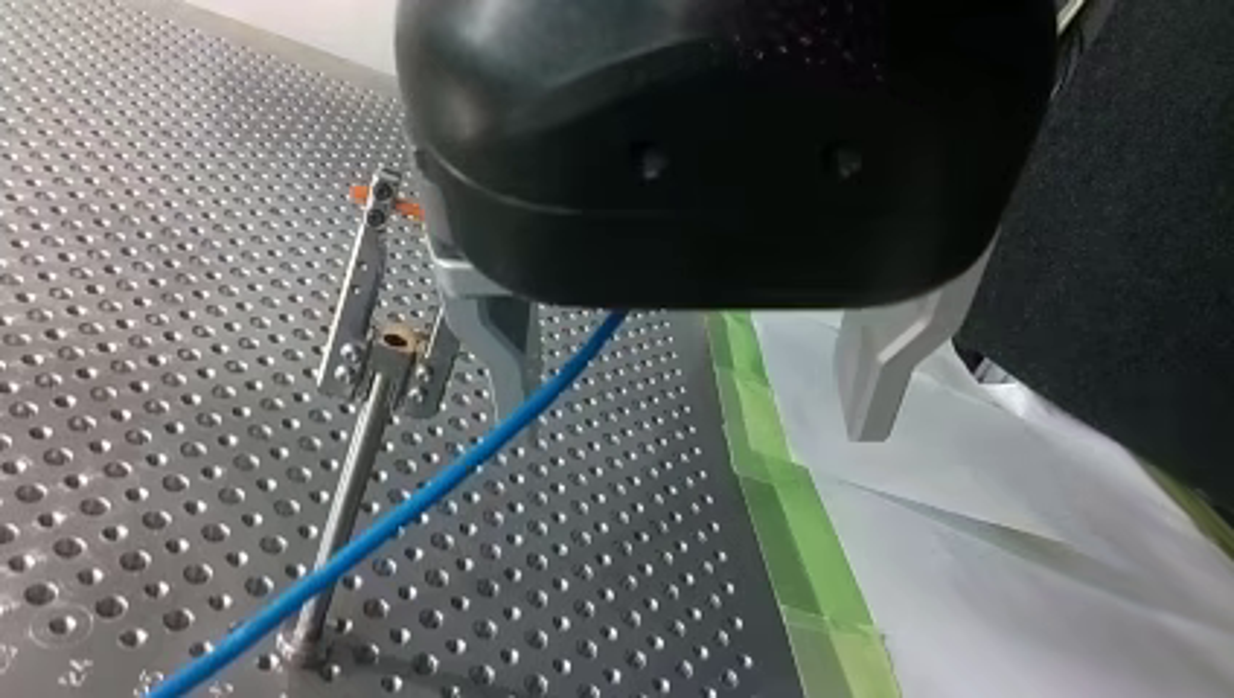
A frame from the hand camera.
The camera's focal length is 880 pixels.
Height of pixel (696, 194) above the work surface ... 22.9 cm
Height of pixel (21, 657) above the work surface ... 0.0 cm
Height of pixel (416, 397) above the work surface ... 11.1 cm
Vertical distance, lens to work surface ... 25.3 cm
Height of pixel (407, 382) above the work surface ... 11.4 cm
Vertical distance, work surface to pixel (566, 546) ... 0.0 cm
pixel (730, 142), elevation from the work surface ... 23.5 cm
